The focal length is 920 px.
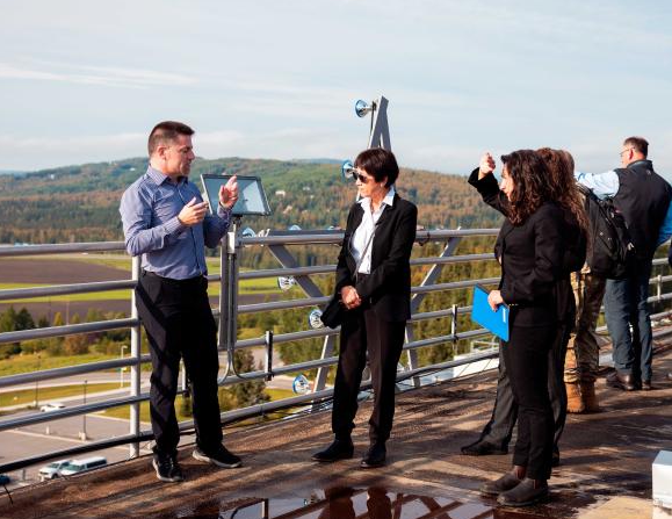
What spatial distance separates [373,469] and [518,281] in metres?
1.51

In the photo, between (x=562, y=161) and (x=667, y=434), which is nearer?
(x=562, y=161)

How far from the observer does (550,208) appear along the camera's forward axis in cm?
460

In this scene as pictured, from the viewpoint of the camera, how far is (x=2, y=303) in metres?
4.91

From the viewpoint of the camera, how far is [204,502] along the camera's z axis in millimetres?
4728

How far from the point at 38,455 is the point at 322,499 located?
1557 millimetres

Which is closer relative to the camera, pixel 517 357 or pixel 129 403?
pixel 517 357

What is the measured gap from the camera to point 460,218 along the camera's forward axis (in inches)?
480

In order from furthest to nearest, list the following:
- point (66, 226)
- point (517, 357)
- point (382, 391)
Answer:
point (66, 226) > point (382, 391) > point (517, 357)

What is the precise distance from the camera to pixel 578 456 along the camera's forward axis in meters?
5.77

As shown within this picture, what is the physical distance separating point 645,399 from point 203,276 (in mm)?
4169

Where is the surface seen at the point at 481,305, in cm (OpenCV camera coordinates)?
(77, 25, 490)

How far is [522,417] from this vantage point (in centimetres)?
468

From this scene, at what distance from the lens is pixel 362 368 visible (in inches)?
222

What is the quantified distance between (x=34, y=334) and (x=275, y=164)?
6030 cm

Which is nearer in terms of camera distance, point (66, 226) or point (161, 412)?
point (161, 412)

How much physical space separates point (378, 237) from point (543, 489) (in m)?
1.72

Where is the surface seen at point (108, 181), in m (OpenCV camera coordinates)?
(-17.35, -5.95, 70.86)

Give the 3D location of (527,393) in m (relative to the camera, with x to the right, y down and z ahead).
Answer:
(0.95, 0.66, 4.56)

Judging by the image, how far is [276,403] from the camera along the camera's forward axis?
22.0 ft

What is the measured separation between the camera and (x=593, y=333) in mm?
6954

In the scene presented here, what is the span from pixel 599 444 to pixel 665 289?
38.9 metres

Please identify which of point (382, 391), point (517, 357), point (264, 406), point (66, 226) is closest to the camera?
point (517, 357)
